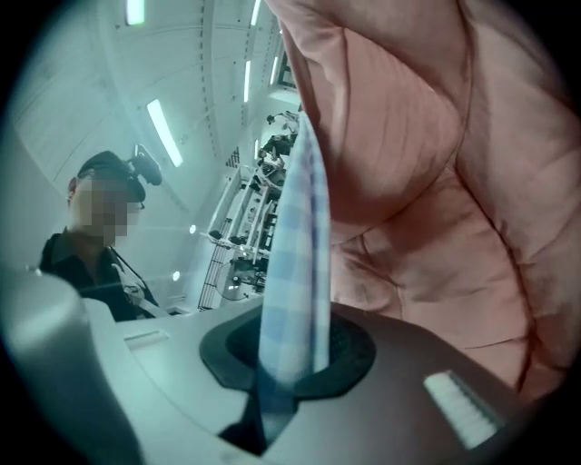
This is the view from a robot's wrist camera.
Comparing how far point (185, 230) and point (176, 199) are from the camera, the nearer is point (176, 199).
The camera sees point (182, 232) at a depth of 3.0m.
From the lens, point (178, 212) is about 2.7m away.
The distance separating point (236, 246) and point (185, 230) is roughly 1.8m.
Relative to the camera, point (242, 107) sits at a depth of 3.7m.
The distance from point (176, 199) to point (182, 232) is 1.0m.
